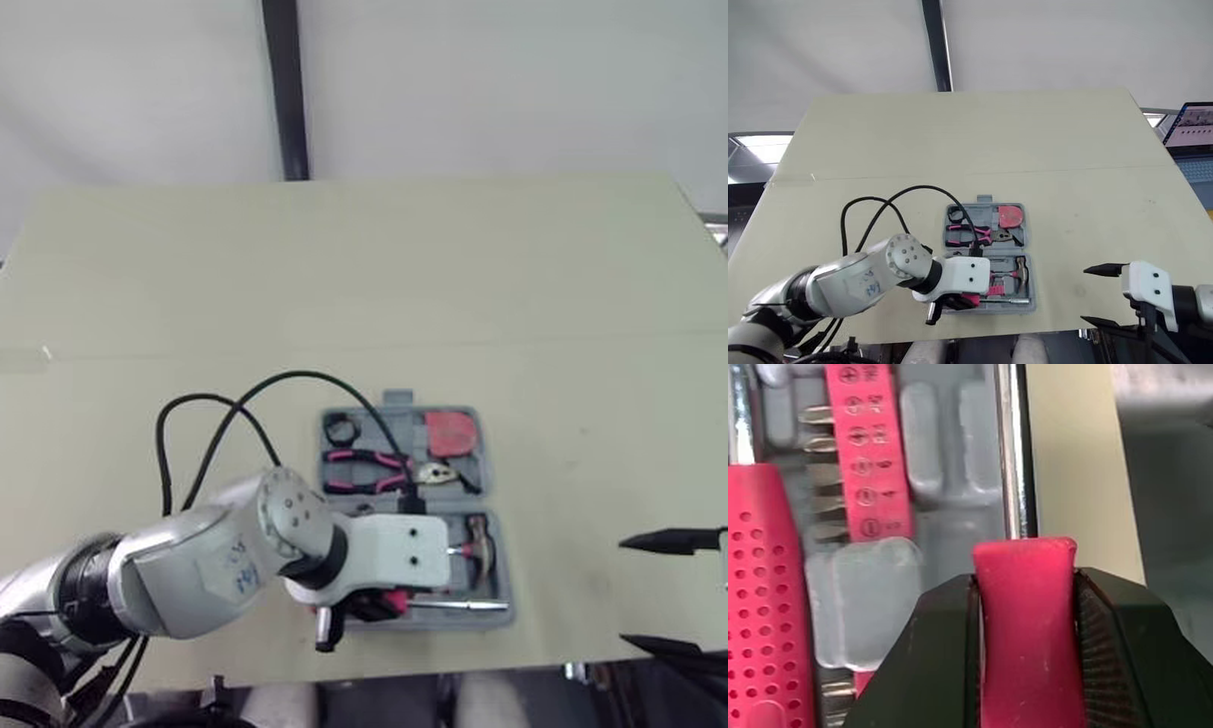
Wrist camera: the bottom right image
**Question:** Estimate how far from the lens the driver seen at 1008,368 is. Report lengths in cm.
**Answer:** 11

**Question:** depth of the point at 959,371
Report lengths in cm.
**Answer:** 16

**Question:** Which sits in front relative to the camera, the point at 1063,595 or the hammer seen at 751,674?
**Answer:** point at 1063,595

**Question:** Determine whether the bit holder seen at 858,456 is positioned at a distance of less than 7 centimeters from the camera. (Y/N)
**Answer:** N.

